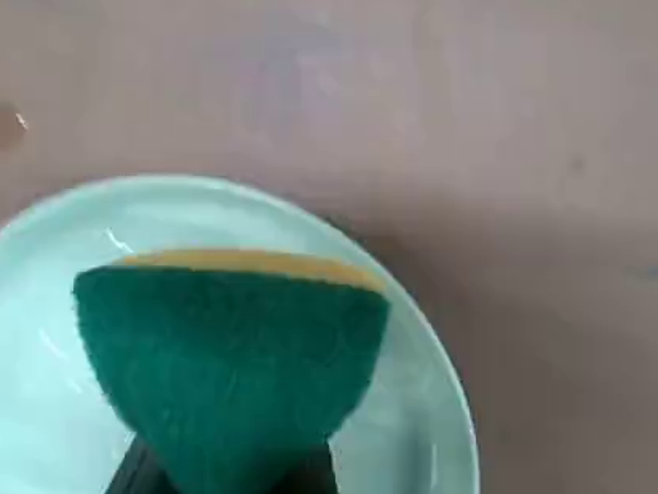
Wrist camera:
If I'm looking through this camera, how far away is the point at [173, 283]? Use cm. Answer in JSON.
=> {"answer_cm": 11.3}
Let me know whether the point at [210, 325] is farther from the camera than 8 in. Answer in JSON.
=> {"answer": false}
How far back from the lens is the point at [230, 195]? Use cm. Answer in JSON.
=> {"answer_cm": 18.0}
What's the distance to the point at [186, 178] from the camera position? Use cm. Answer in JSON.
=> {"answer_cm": 17.9}
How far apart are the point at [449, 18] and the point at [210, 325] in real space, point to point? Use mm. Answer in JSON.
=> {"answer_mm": 117}
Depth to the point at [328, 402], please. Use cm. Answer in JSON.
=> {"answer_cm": 11.7}
